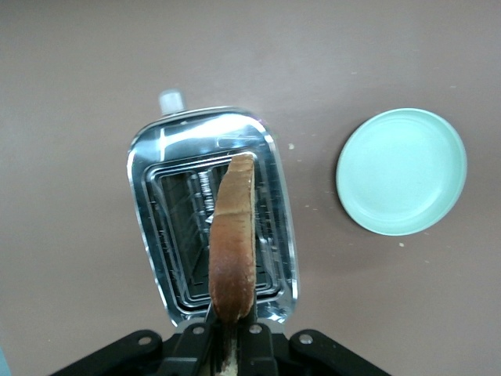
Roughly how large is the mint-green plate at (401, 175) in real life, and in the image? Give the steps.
Real span ≈ 20.1 cm
Edge pixels: (337, 171), (466, 171)
Apparent span = 466 − 337 = 129 px
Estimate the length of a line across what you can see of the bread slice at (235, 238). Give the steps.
Real span ≈ 2.0 cm
Edge pixels: (210, 238), (254, 238)
Apparent span = 254 − 210 = 44 px
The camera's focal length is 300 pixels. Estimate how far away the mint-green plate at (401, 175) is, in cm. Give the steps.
Depth = focal length × real span ÷ apparent span = 300 × 20.1 ÷ 129 = 46.7 cm
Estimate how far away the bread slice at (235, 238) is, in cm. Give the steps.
Depth = focal length × real span ÷ apparent span = 300 × 2.0 ÷ 44 = 13.6 cm
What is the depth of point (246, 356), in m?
0.09
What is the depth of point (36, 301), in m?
0.52
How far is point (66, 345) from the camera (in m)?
0.54
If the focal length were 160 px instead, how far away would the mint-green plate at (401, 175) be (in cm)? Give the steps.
Depth = focal length × real span ÷ apparent span = 160 × 20.1 ÷ 129 = 24.9 cm
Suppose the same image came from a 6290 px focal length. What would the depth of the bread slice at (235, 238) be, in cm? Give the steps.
Depth = focal length × real span ÷ apparent span = 6290 × 2.0 ÷ 44 = 285.9 cm
